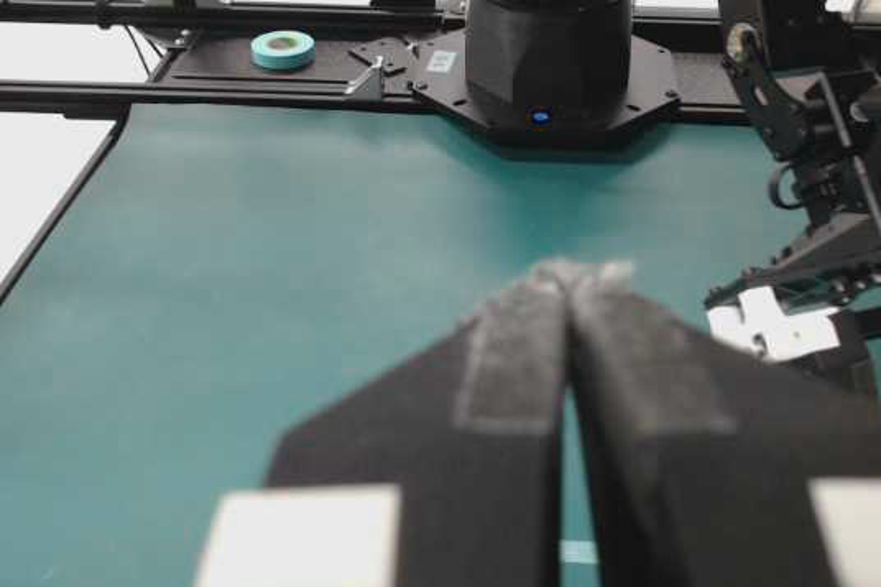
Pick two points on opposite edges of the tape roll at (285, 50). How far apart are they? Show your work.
Actual size ≈ 5.0 cm
Opposite edges: (250, 50), (314, 50)
Size in the image = 314 - 250 = 64 px
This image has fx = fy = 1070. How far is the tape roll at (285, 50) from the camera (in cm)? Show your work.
Distance = focal length * actual size / size in the image = 1070 * 5.0 / 64 = 83.6 cm
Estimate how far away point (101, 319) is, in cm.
58.5
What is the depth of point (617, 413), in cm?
8.2
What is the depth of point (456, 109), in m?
0.760
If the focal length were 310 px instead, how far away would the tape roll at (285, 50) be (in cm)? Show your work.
Distance = focal length * actual size / size in the image = 310 * 5.0 / 64 = 24.2 cm
